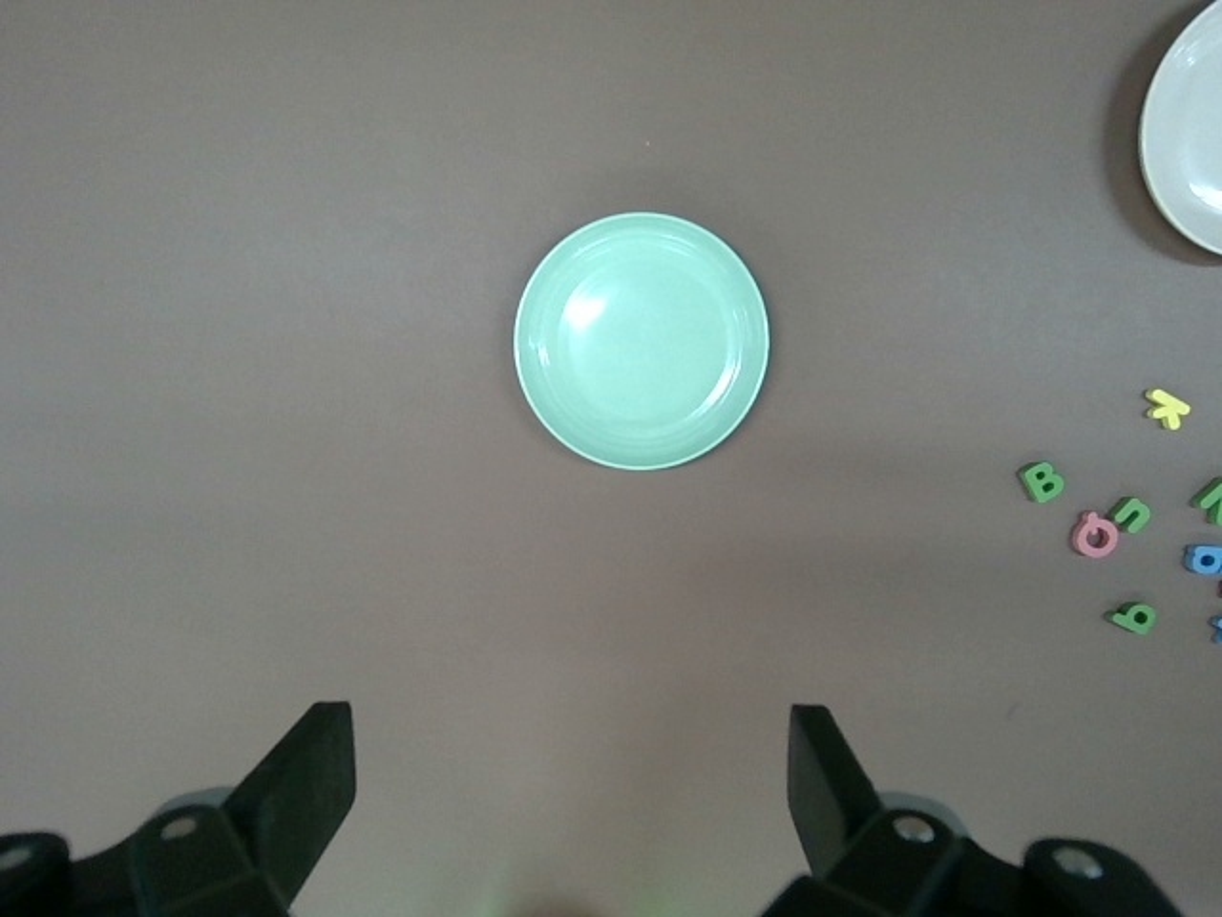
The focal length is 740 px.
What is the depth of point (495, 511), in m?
0.633
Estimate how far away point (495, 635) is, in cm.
65.0
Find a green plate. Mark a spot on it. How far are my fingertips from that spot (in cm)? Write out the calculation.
Where the fingertips would meet: pixel (570, 746), depth ~ 16.4 cm
Green plate: pixel (642, 319), depth ~ 60.0 cm
Ahead = object depth - fingertip depth = 60.0 - 16.4 = 43.6 cm
Right of the fingertips ~ 3.1 cm
Down from the fingertips ~ -18.1 cm
Distance = sqrt(ahead**2 + right**2 + down**2) = sqrt(43.6**2 + 3.1**2 + (-18.1)**2) = 47.3 cm
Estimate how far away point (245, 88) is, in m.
0.588
